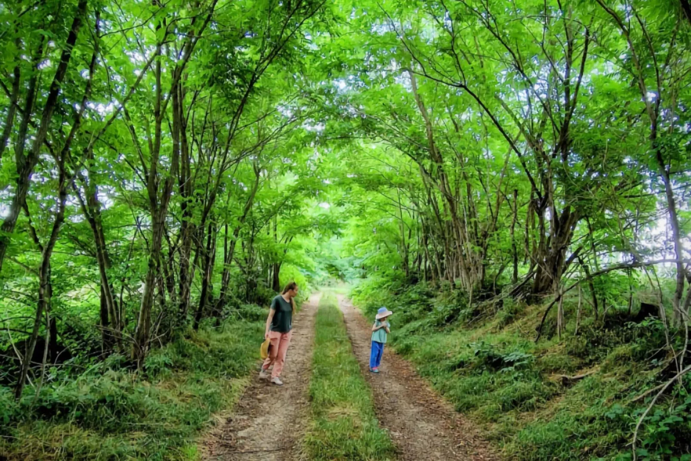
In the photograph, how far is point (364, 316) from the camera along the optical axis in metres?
17.6

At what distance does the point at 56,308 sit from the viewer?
19.6ft

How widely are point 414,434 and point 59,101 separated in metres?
5.81

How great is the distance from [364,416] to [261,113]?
24.6 feet

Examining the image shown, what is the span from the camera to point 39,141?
3.68 meters

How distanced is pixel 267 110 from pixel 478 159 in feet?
17.8

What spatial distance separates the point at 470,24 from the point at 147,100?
5.50m

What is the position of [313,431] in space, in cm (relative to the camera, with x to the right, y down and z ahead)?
(-40, 252, 472)

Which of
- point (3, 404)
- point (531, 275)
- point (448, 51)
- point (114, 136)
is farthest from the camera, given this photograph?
point (531, 275)

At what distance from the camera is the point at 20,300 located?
14.7 ft

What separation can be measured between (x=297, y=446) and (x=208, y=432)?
3.94 ft

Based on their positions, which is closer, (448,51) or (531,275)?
(448,51)

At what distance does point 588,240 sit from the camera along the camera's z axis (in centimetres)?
636

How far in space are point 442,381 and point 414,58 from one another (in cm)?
596

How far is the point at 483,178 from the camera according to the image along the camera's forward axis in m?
10.3

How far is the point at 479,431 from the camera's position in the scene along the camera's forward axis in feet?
16.7

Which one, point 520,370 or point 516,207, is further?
point 516,207

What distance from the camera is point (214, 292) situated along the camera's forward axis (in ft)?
41.3

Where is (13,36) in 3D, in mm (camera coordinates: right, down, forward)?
(-2770, -1620, 3139)

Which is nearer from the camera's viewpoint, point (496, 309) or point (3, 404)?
point (3, 404)

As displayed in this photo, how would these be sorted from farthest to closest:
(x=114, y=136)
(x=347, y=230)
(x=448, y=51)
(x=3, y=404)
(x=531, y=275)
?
(x=347, y=230) → (x=531, y=275) → (x=448, y=51) → (x=114, y=136) → (x=3, y=404)

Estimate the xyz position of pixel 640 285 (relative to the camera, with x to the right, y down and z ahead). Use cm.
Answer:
(500, 93, 638)

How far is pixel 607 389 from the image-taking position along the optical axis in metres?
4.83
